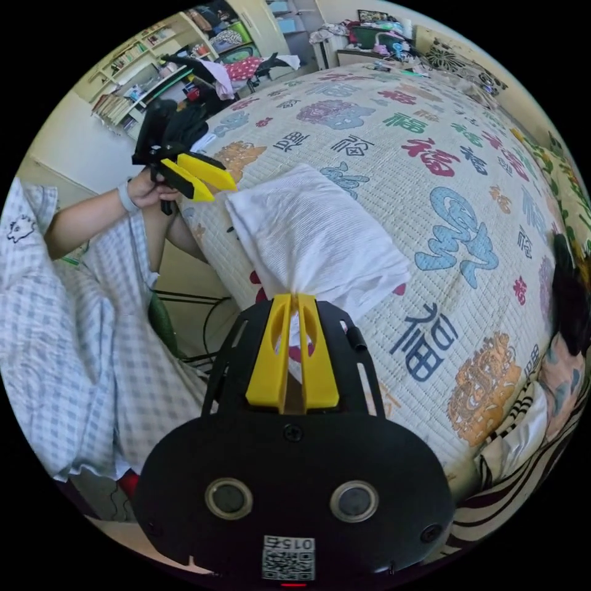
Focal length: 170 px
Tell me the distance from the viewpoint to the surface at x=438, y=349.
The surface at x=438, y=349 sits about 14.9 cm away.
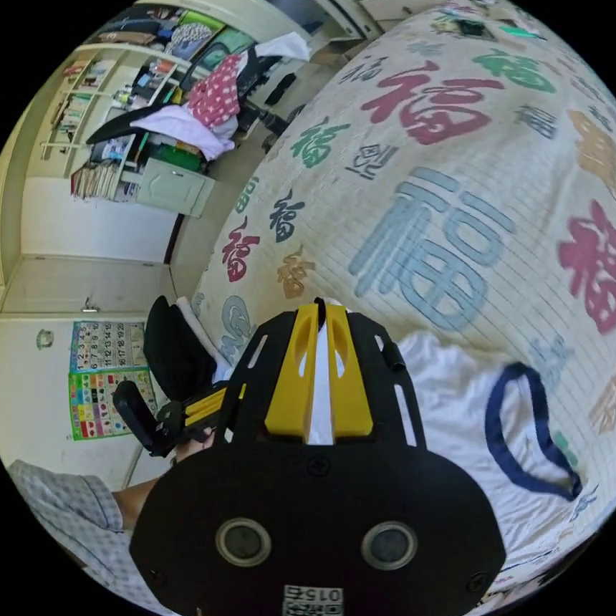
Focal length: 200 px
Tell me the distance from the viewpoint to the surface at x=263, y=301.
The surface at x=263, y=301 sits about 29.3 cm away.
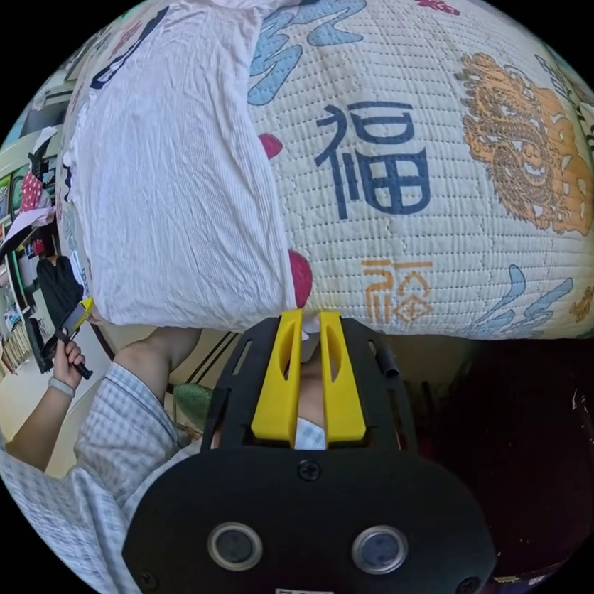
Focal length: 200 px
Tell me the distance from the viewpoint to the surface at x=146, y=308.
The surface at x=146, y=308 sits about 26.4 cm away.
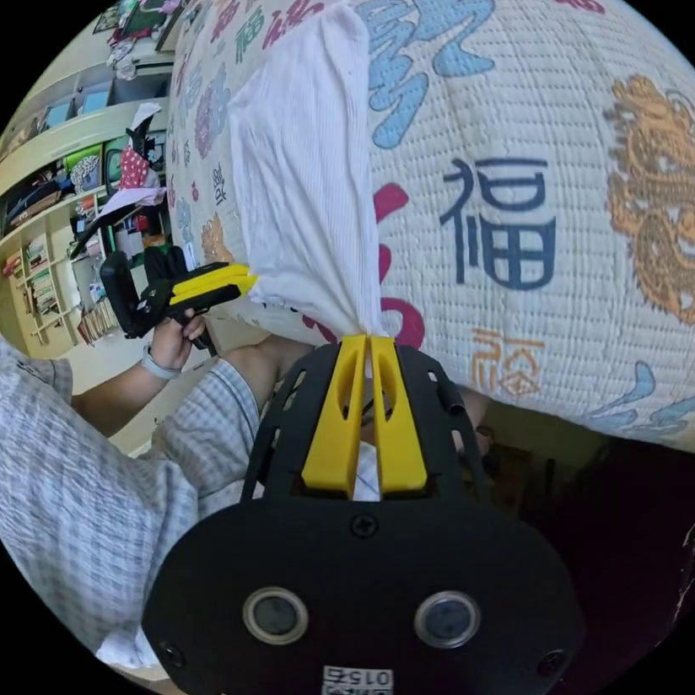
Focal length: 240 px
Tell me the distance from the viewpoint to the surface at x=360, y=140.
The surface at x=360, y=140 sits about 13.1 cm away.
